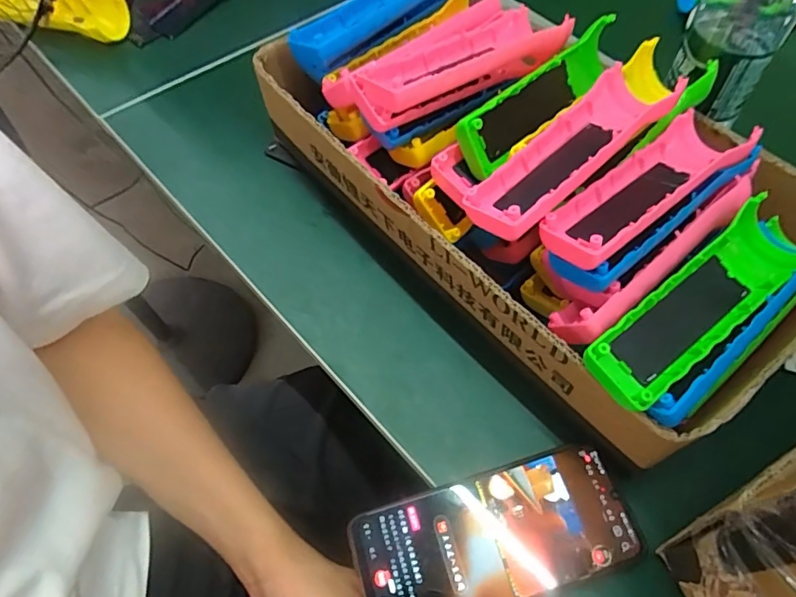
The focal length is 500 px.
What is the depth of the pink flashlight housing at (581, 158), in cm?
29.7
